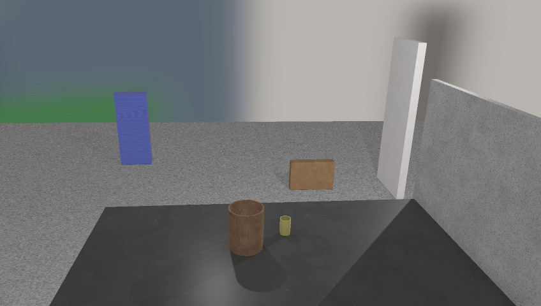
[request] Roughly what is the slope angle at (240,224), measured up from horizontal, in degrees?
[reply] Around 90°
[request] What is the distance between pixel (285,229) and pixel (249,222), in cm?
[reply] Around 16cm
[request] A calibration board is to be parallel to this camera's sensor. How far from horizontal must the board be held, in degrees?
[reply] Around 70°
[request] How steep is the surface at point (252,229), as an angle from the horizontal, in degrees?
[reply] Around 89°
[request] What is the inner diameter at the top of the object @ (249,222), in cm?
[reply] Around 9cm
